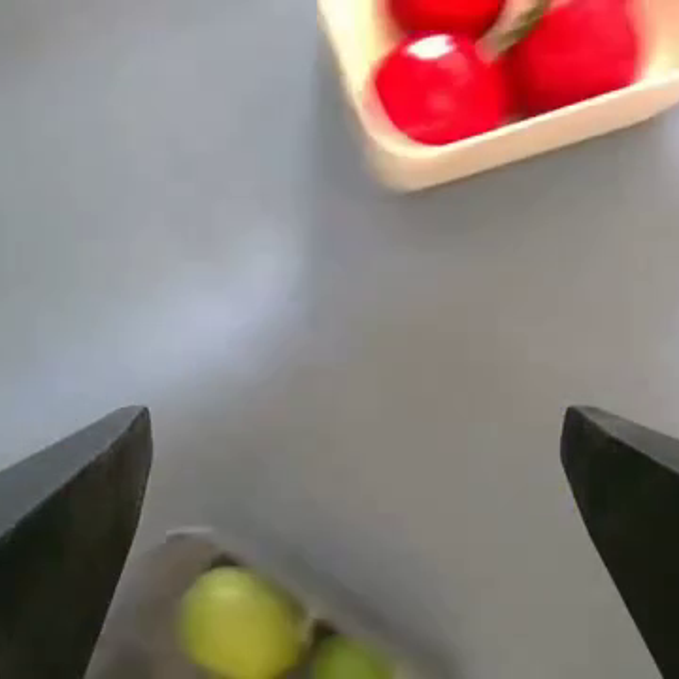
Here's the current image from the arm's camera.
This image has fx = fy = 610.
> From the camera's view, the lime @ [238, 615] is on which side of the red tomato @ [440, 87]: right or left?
Left.
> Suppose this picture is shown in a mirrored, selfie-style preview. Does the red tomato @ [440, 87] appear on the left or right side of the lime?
Left.
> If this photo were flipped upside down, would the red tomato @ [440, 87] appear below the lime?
Yes.
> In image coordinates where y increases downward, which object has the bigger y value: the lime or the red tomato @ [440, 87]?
The lime.
